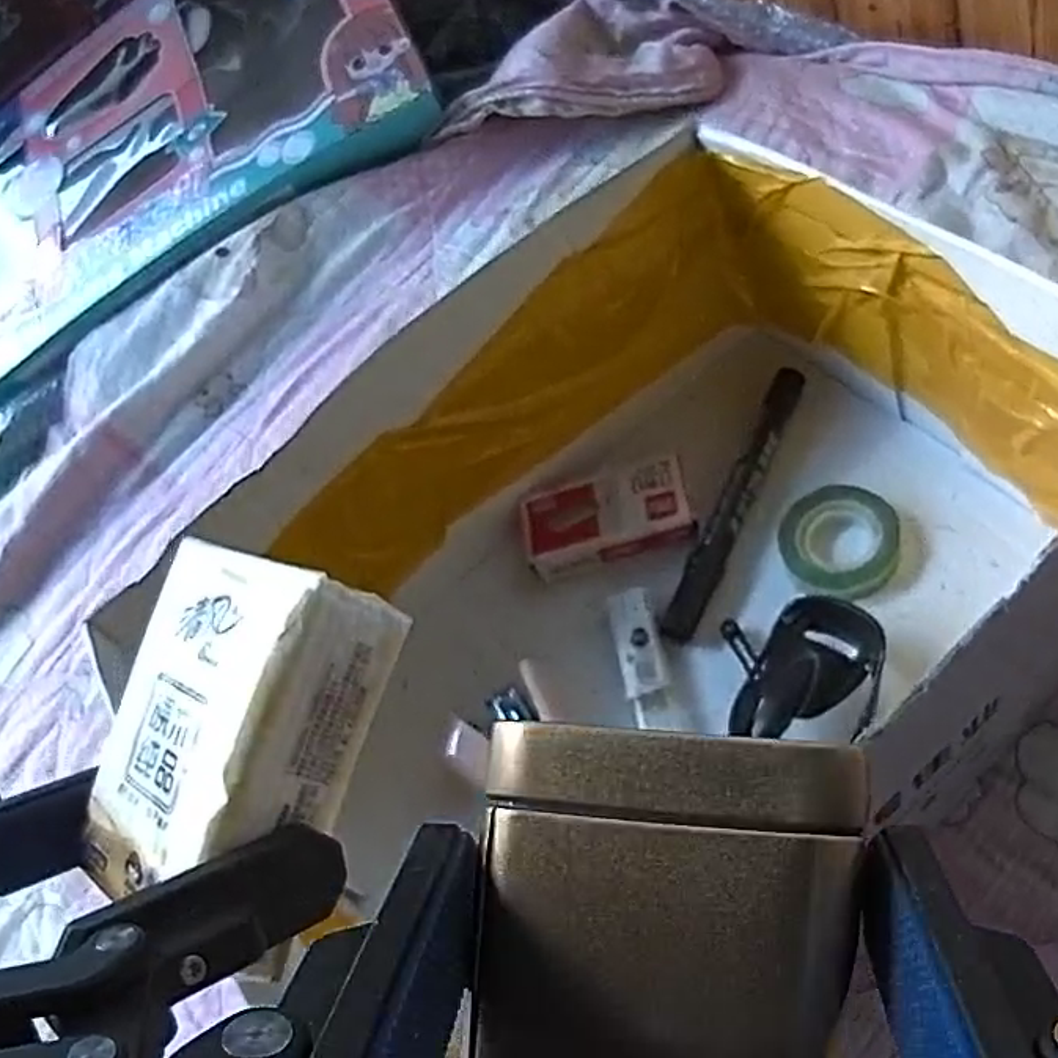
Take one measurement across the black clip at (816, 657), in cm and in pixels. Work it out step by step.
True size ≈ 5.3 cm
Edge pixels: (741, 684), (884, 634)
Apparent size = √((884 − 741)² + (684 − 634)²) = 151 px
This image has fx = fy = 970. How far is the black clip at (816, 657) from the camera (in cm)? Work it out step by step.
Depth = focal length × true size / apparent size = 970 × 5.3 / 151 = 34.0 cm
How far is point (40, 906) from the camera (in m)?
0.389
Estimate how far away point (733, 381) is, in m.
0.429
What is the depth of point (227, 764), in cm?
15.1
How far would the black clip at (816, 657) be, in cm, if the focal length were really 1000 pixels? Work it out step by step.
Depth = focal length × true size / apparent size = 1000 × 5.3 / 151 = 35.1 cm
